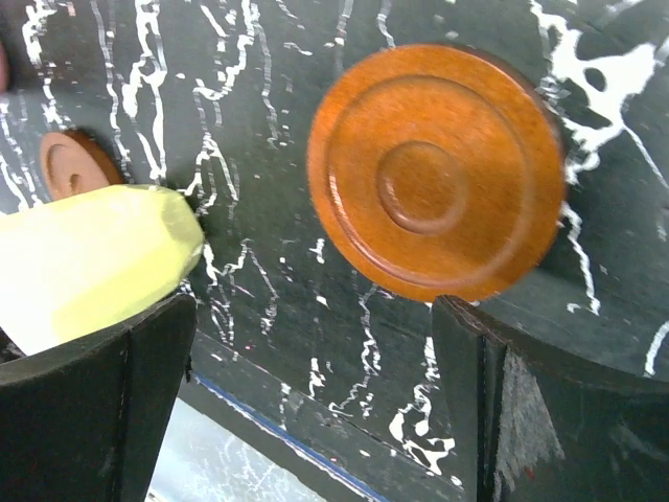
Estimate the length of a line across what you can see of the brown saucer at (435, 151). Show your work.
Actual size ≈ 10.6 cm
Edges: (308, 173), (561, 173)
Apparent size = 561 - 308 = 253 px
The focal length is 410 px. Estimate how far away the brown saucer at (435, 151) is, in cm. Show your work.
Distance = focal length * actual size / apparent size = 410 * 10.6 / 253 = 17.2 cm
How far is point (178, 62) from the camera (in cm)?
22.5
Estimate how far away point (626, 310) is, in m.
0.157
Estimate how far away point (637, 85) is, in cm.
12.6
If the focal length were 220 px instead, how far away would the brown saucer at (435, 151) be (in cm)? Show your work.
Distance = focal length * actual size / apparent size = 220 * 10.6 / 253 = 9.2 cm
